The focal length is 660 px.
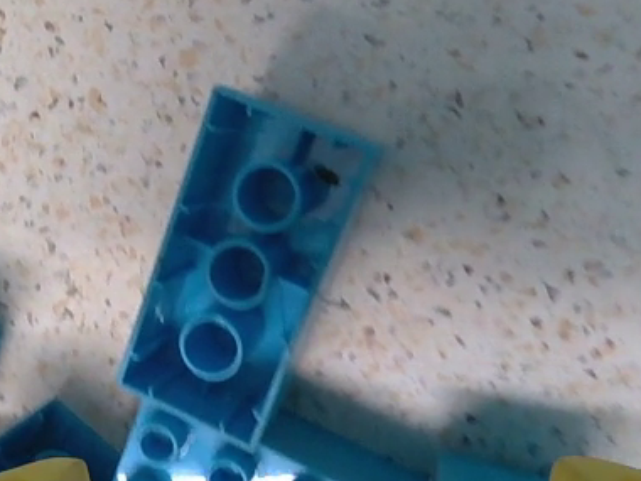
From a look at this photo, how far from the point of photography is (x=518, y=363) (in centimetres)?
14.0

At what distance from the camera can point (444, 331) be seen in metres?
0.142

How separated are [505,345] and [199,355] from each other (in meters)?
0.064

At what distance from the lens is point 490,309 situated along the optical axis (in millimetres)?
139

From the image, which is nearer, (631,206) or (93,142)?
(631,206)

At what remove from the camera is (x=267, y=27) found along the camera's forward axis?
5.49 inches

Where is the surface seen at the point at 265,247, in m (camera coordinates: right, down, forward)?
(-0.010, 0.001, 0.125)

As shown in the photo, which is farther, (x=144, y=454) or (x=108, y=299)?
(x=108, y=299)

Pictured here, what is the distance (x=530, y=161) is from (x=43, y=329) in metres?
0.121

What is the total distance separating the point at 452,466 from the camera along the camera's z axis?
0.452 feet

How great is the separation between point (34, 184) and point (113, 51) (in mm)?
38

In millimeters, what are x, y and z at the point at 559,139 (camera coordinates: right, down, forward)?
(47, -20, 132)

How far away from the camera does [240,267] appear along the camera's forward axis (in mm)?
129

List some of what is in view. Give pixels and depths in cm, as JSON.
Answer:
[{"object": "upturned blue brick", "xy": [247, 265], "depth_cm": 13.0}]

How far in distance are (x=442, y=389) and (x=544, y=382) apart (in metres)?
0.021

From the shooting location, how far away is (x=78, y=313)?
159 mm

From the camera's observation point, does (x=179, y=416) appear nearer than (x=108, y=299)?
Yes

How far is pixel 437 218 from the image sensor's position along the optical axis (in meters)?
0.139
